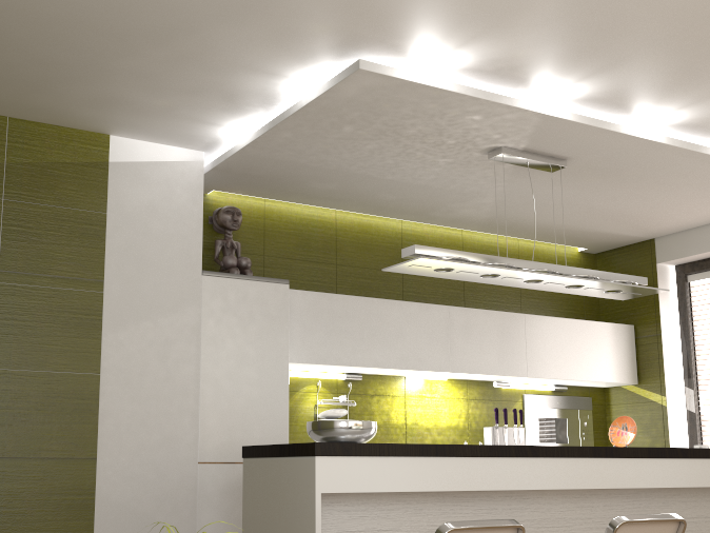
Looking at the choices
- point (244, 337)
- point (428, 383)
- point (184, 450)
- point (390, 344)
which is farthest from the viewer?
point (428, 383)

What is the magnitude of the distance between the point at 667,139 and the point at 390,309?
1.88m

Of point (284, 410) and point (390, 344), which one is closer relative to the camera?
point (284, 410)

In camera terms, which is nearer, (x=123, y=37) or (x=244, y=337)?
(x=123, y=37)

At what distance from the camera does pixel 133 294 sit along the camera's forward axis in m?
4.76

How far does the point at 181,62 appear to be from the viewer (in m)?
4.02

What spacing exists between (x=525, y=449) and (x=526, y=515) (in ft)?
1.35

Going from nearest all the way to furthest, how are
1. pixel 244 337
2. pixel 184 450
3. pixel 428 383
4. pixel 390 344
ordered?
pixel 184 450
pixel 244 337
pixel 390 344
pixel 428 383

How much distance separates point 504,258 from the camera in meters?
4.74

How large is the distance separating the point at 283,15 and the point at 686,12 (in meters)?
1.55

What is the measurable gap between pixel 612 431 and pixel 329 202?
7.07 feet

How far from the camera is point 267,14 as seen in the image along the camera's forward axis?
11.9ft

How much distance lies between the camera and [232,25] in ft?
12.1

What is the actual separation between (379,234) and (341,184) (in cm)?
85

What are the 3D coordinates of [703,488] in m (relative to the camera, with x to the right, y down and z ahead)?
(1.87, 1.20, 5.10)

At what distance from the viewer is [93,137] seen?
4802 mm

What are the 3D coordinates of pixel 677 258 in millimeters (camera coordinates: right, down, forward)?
(2267, -53, 6692)

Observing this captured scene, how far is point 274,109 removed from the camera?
4.55 meters

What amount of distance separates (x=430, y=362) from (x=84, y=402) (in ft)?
7.38

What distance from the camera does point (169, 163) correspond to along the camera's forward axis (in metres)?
5.01

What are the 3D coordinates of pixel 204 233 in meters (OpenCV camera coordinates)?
(-0.90, -0.20, 5.57)

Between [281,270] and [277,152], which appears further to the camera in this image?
[281,270]

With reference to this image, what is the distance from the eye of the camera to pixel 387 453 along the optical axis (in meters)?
3.81
